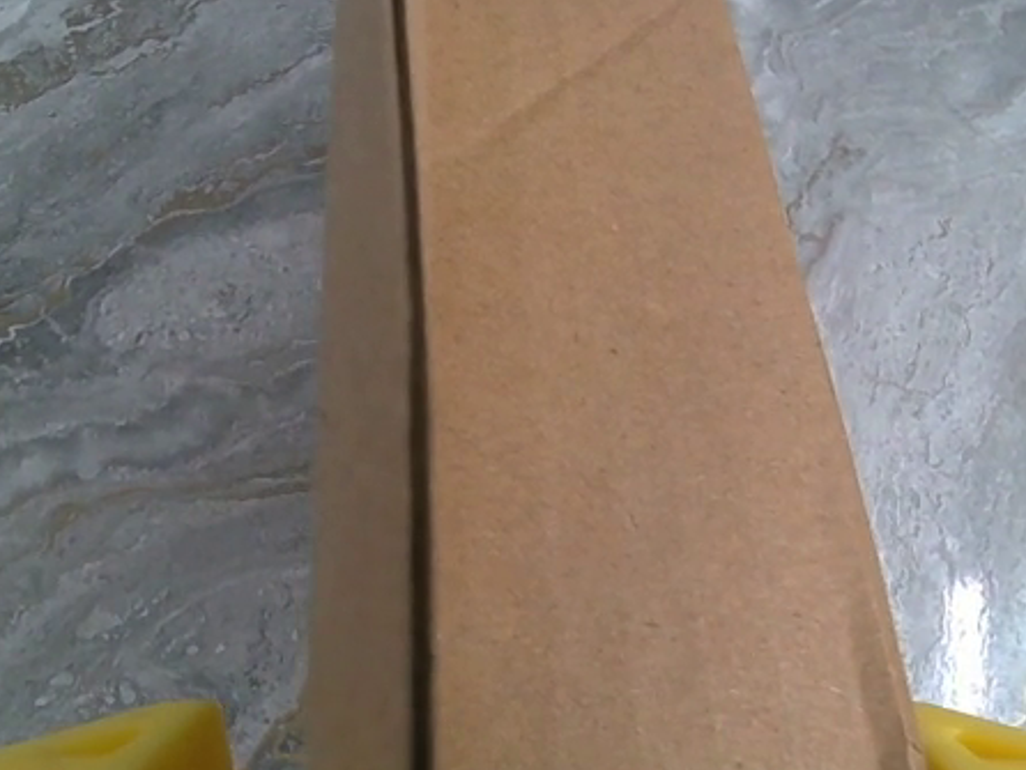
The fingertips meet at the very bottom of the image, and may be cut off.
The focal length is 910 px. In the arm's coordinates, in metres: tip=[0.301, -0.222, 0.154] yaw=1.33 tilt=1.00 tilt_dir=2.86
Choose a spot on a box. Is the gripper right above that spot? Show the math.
Box: pixel (608, 713)
Spot straight below the gripper: (543, 754)
Gap right in the picture ≈ 0.004 m
Gap up in the picture ≈ 0.000 m
Picture right, in the arm's axes = (cos(yaw), sin(yaw)) = (cos(1.33), sin(1.33)) = (0.238, 0.971)
Picture up, in the arm's axes = (-sin(yaw), cos(yaw)) = (-0.971, 0.238)
Move = gap right × picture right + gap up × picture up = 0.004 × (0.238, 0.971) + 0.000 × (-0.971, 0.238) = (0.001, 0.004) m
Goal = tip + move = (0.301, -0.222) + (0.001, 0.004) = (0.302, -0.218) m
Distance to move = √(0.001² + 0.004²) = 0.004 m
Lined up (within 0.02 m)? 0.004 < 0.02, so yes
